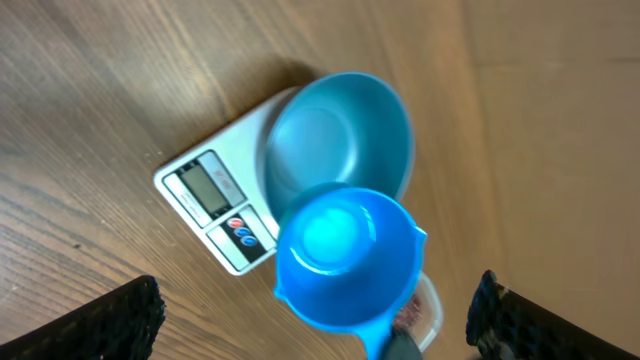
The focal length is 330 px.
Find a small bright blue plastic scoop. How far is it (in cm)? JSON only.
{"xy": [352, 239], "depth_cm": 20.9}
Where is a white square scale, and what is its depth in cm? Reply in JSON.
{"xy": [207, 183], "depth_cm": 31.9}
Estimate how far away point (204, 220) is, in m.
0.33
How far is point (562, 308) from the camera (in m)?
0.75
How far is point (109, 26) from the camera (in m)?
0.26
